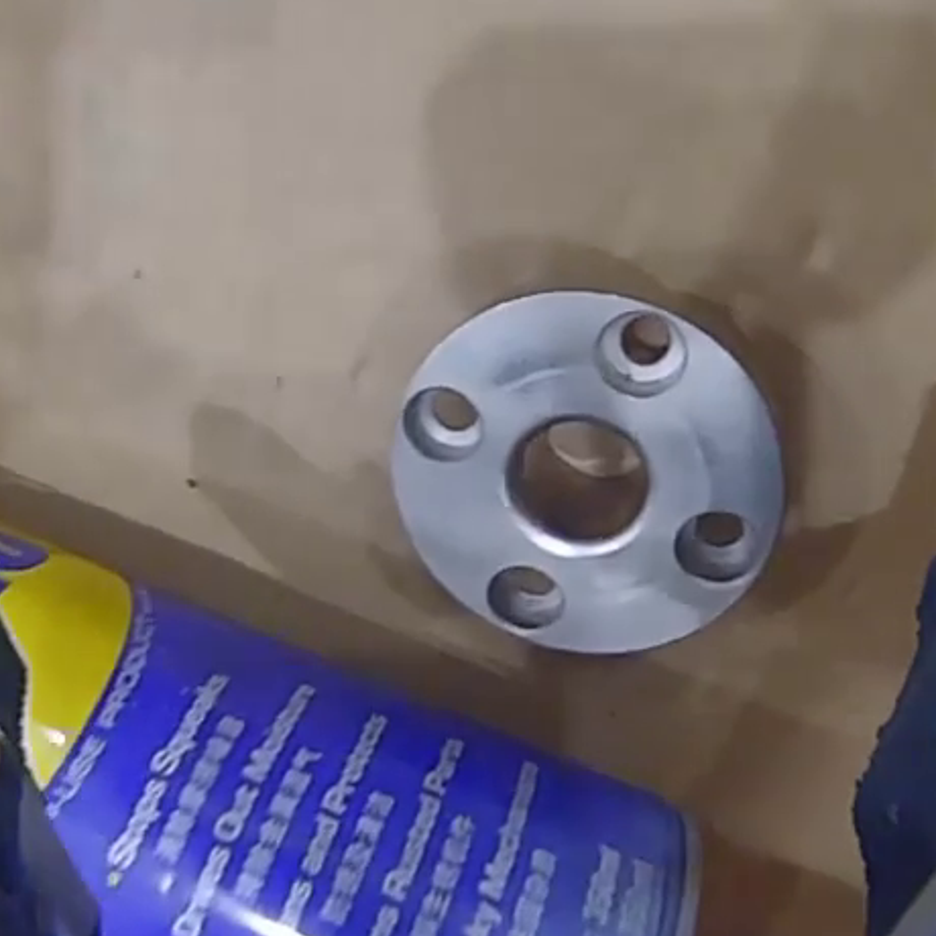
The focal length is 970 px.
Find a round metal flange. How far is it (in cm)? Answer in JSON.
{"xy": [591, 464], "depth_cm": 14.3}
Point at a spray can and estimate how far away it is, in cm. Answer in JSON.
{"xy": [399, 906], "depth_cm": 13.5}
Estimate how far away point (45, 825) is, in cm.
9.0
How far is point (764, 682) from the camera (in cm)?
17.0
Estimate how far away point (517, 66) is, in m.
0.14
